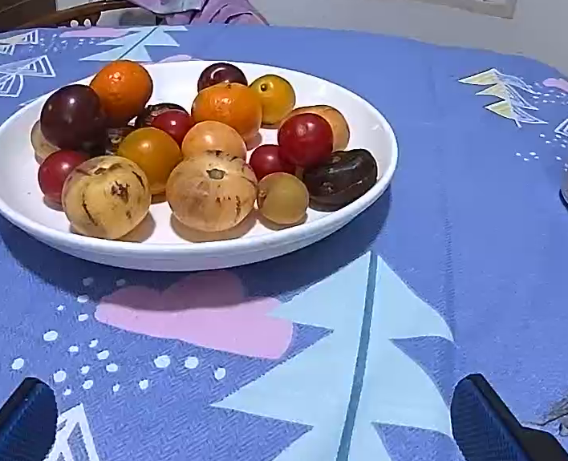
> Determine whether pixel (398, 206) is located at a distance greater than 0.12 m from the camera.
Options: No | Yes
Yes
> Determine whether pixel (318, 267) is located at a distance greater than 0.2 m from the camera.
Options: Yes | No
Yes
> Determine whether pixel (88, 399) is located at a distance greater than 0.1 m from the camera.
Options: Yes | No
Yes
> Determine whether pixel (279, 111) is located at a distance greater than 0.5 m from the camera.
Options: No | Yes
No
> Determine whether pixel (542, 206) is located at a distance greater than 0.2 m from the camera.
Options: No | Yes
Yes
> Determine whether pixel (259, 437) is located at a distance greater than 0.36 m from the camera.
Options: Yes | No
No
